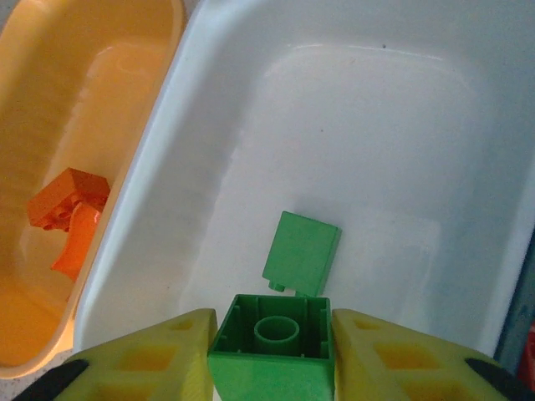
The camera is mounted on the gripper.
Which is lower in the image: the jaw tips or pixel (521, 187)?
the jaw tips
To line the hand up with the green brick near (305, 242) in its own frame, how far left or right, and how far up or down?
18 mm right; 22 mm down
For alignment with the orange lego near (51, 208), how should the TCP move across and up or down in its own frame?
153 mm left; 30 mm down
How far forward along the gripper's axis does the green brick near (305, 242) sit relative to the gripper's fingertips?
77 mm
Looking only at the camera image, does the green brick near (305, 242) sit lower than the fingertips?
no
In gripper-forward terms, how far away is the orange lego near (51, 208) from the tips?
132 mm
